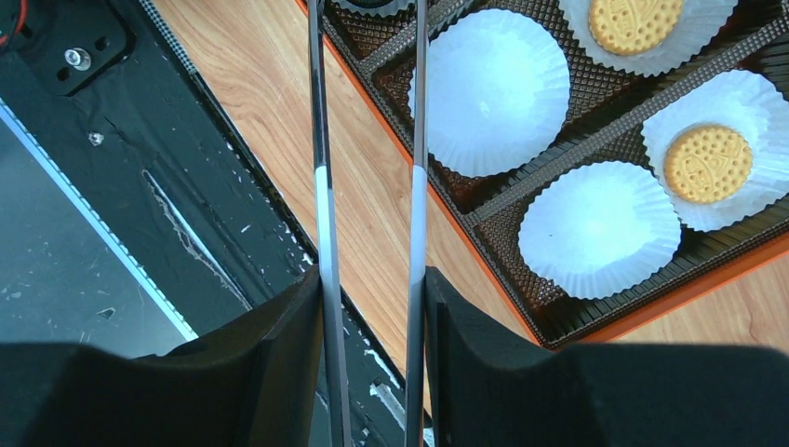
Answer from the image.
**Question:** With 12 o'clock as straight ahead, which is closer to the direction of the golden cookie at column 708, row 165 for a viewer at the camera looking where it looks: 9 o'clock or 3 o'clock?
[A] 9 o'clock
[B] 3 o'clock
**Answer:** [B]

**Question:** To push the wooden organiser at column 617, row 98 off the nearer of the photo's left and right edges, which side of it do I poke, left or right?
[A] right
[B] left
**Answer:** [B]

